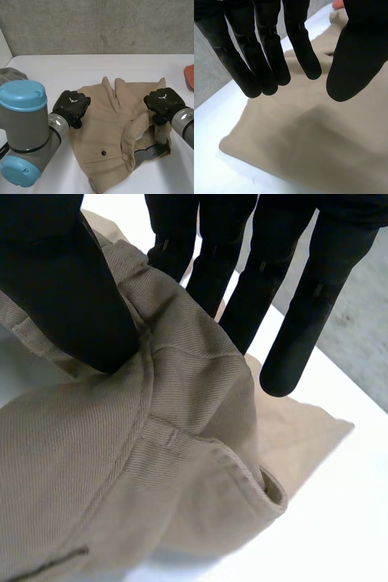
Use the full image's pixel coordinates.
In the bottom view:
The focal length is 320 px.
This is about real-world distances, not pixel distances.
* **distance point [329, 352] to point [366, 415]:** 6.0 inches
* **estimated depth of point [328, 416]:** 19.5 inches
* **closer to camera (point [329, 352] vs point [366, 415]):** point [366, 415]
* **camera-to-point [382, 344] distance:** 23.4 inches
